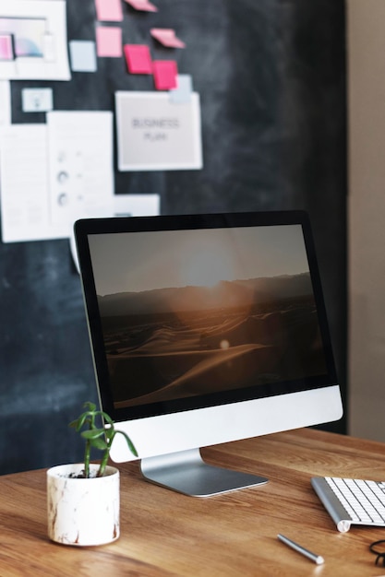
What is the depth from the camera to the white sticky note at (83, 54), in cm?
242.6
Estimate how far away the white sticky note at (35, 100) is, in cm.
235.4
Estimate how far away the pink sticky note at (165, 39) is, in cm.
259.2
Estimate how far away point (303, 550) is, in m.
1.230
